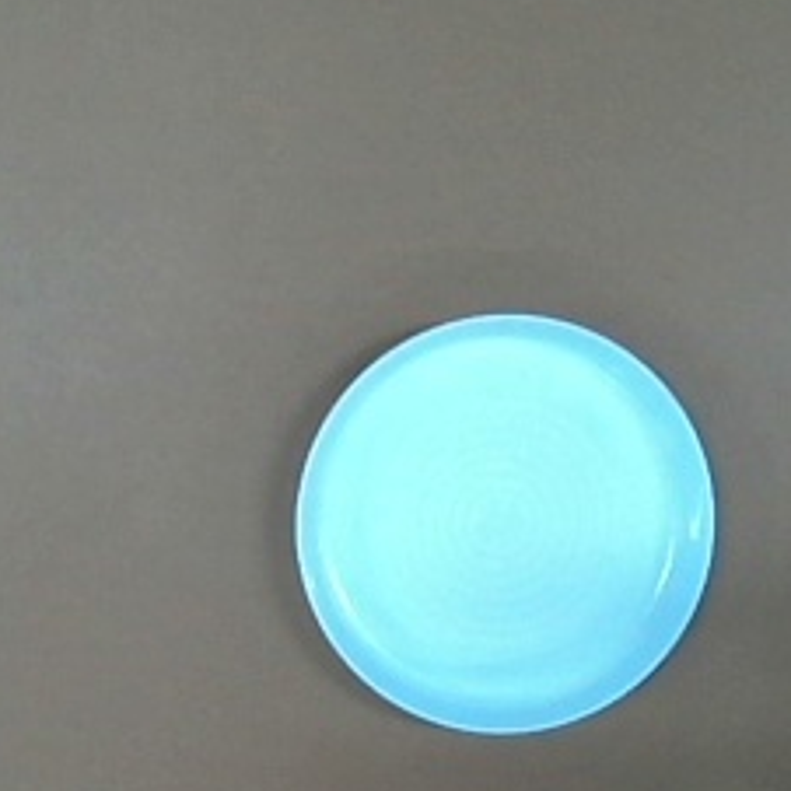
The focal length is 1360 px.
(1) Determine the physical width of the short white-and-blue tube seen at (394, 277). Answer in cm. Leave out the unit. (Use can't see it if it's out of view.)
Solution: can't see it
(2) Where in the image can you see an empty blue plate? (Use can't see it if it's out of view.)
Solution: (505, 526)
